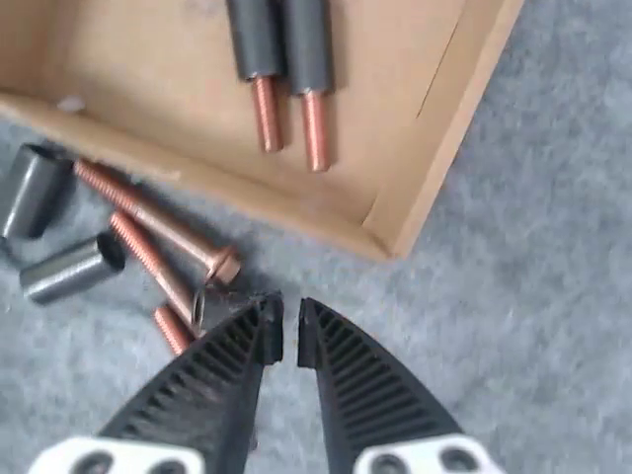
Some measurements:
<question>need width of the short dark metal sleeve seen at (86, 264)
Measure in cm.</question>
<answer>about 1.7 cm</answer>
